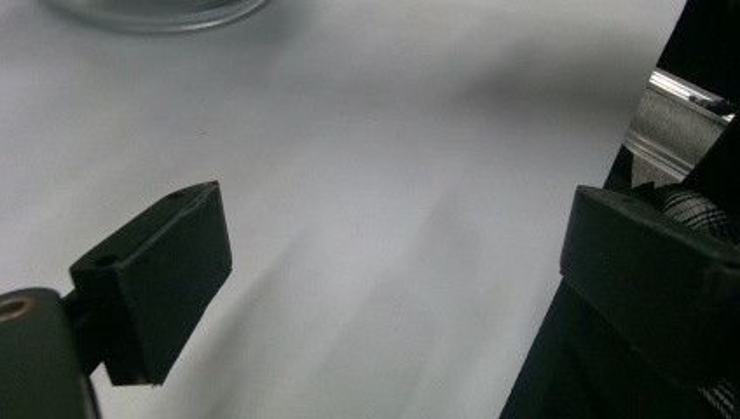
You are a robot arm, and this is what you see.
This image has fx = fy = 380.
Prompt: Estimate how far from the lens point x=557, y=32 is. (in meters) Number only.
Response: 0.235

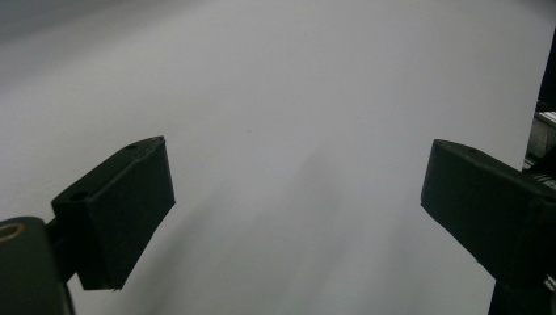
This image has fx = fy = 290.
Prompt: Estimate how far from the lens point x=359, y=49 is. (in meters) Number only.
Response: 0.220

